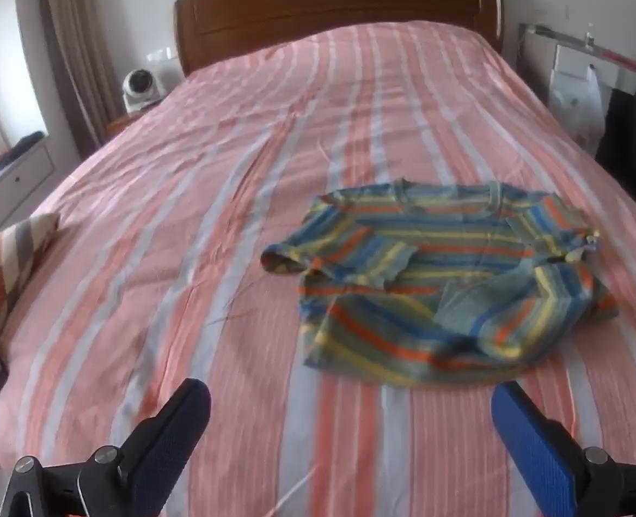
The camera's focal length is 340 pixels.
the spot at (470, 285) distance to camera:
12.8 in
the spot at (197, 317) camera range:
14.3 in
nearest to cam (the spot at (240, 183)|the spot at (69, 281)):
the spot at (69, 281)
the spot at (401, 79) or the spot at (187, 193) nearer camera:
the spot at (187, 193)
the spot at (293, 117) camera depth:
33.0 in
